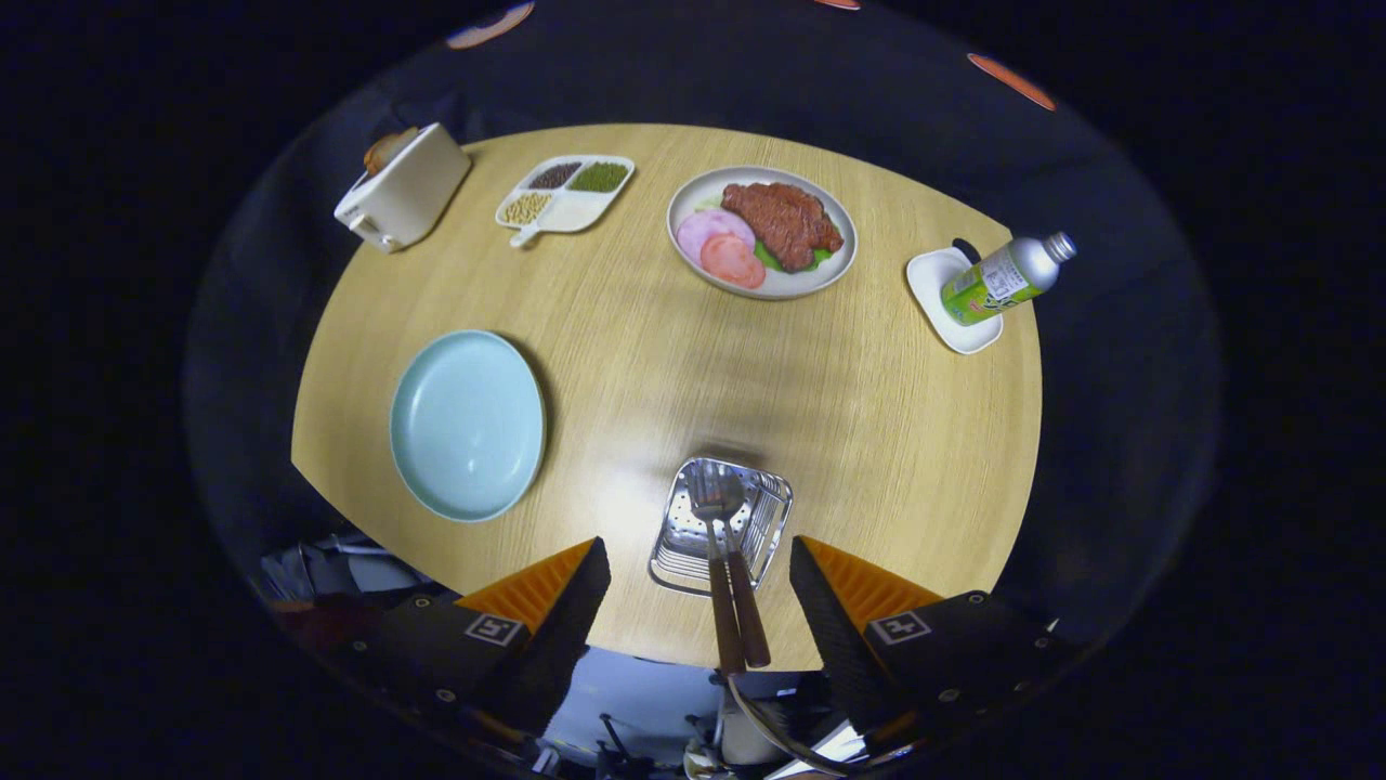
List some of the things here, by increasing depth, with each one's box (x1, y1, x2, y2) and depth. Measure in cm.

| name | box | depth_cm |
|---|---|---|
| light blue plate | [390, 330, 545, 522] | 29.7 |
| cooked meat steak | [722, 184, 819, 272] | 30.4 |
| cooked meat steak | [751, 182, 842, 251] | 30.8 |
| tomato slice | [699, 233, 767, 289] | 31.4 |
| white divided dish | [906, 247, 1004, 354] | 32.3 |
| white oval plate | [667, 166, 857, 299] | 32.7 |
| white divided dish | [495, 155, 636, 247] | 32.8 |

